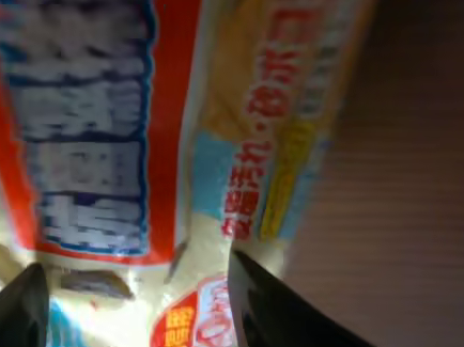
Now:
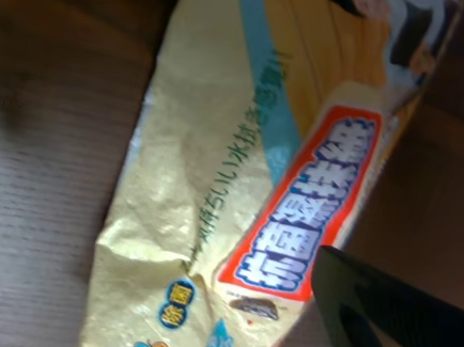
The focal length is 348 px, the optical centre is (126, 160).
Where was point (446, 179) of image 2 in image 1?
out of view
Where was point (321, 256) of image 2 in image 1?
on the gripper
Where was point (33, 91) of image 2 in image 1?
out of view
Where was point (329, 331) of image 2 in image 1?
on the gripper
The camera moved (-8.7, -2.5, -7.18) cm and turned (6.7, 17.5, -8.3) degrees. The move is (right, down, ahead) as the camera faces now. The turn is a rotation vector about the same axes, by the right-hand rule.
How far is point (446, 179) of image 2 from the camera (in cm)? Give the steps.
In image 1: out of view, so can't triangulate
Depth by eye ≈ 19.8 cm
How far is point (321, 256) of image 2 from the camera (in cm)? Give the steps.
In image 1: it moves with the camera, so can't triangulate
Depth by eye ≈ 9.1 cm
